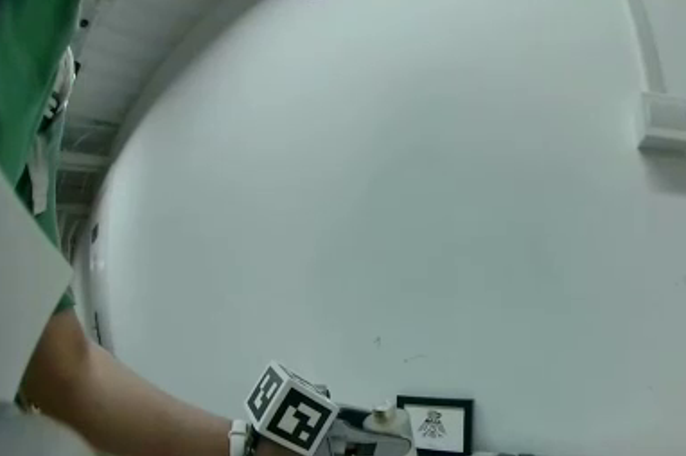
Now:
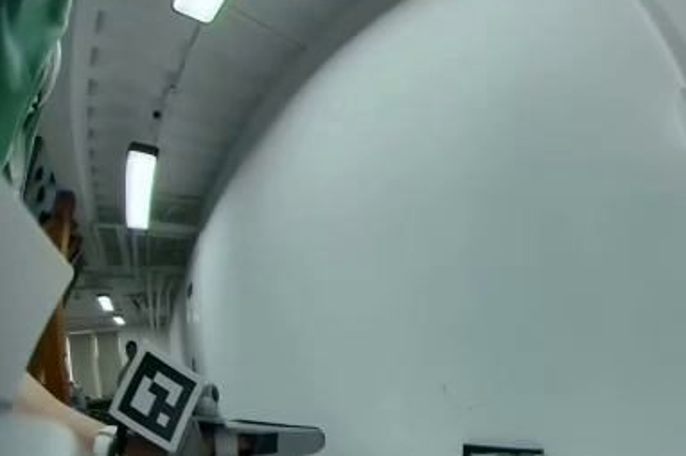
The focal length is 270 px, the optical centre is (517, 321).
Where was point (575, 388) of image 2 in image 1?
[506, 346]
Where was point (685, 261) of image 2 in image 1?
[613, 245]
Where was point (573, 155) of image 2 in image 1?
[531, 131]
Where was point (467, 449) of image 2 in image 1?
[401, 400]
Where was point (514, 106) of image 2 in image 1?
[482, 71]
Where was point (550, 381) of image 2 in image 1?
[484, 338]
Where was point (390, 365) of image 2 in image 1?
[322, 316]
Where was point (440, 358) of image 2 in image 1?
[377, 311]
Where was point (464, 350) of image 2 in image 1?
[402, 305]
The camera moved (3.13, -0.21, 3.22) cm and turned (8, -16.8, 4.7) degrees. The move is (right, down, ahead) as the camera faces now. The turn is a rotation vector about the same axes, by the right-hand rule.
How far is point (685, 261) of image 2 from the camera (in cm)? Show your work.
Same point in image 1: (613, 245)
Lens distortion: too large to triangulate
Estimated depth ≈ 33.9 cm
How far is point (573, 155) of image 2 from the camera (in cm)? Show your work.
Same point in image 1: (531, 131)
Lens distortion: too large to triangulate
Estimated depth ≈ 38.8 cm
